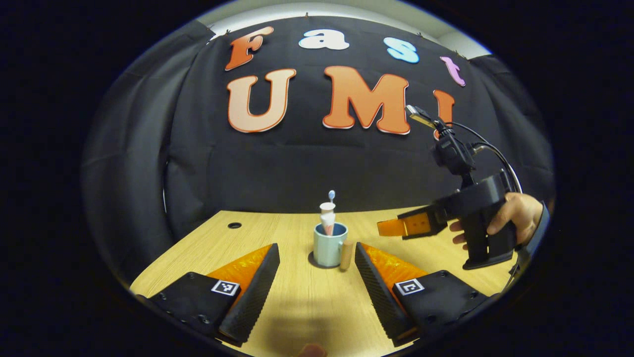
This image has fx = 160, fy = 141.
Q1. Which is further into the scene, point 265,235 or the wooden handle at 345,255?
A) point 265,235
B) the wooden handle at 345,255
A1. A

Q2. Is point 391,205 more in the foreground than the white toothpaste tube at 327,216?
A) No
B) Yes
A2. A

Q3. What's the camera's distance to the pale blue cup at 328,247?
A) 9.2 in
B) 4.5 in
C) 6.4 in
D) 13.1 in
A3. D

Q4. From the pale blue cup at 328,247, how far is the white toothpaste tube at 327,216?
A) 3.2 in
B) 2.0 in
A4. A

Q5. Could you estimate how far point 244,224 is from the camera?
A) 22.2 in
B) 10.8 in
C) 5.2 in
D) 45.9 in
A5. A

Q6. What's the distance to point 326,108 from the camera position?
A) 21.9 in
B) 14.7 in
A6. A

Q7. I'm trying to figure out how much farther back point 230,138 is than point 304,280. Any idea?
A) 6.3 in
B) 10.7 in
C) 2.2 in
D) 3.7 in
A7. B

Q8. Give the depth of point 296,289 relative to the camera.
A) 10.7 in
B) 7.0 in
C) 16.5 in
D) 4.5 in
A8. A

